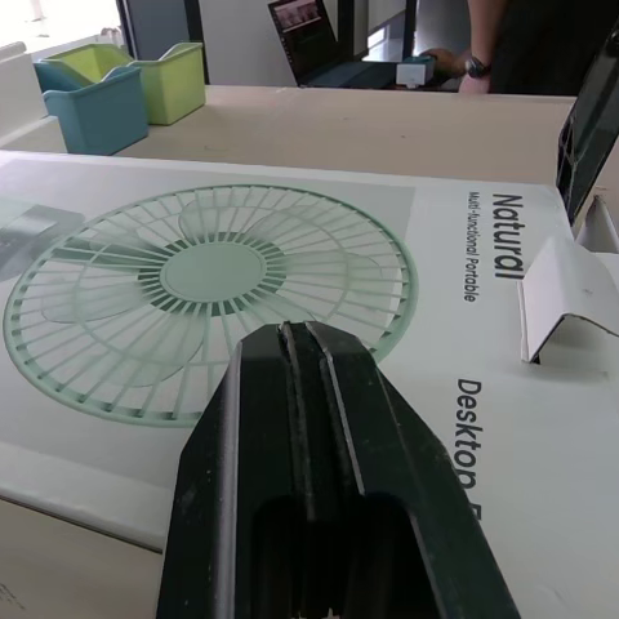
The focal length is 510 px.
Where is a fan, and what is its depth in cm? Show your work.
Pixel: (129, 316)
Opposite edges: (17, 365), (388, 233)
Size in pixels = √((388 - 17)² + (365 - 233)²) = 394 px
Actual size ≈ 10.7 cm
Distance = focal length · actual size / size in pixels = 510 · 10.7 / 394 = 13.9 cm
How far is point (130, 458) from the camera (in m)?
0.094
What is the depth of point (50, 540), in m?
0.096
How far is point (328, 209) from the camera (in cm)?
16.7
